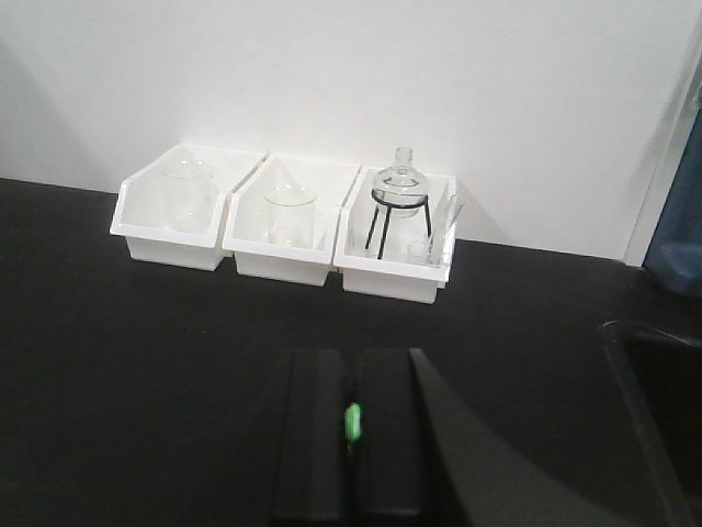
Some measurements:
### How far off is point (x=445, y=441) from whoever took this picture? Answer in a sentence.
It's about 8.4 cm away.

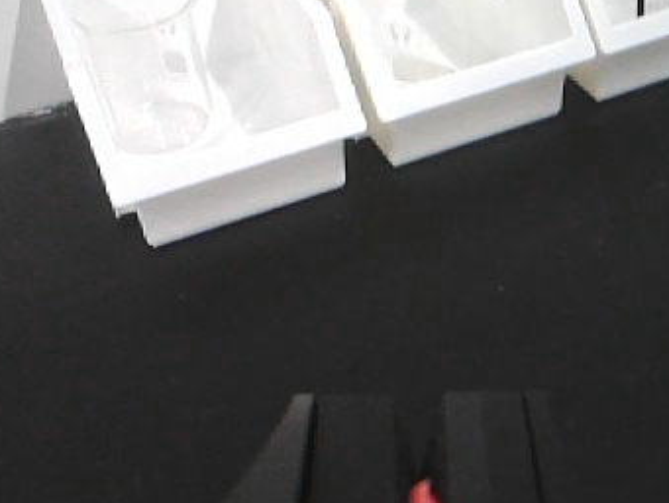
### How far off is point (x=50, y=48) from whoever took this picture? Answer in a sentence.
It's about 72.6 cm away.

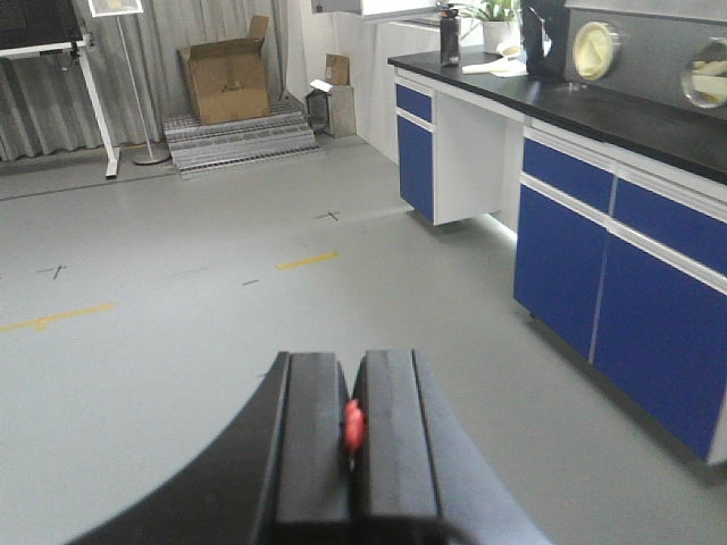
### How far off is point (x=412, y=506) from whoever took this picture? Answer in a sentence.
It's about 7.6 cm away.

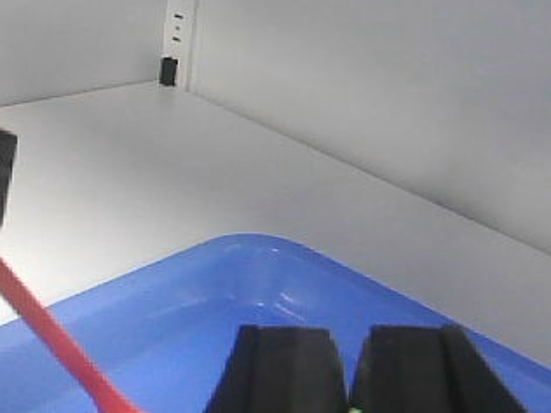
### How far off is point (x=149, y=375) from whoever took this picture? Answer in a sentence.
It's about 38.6 cm away.

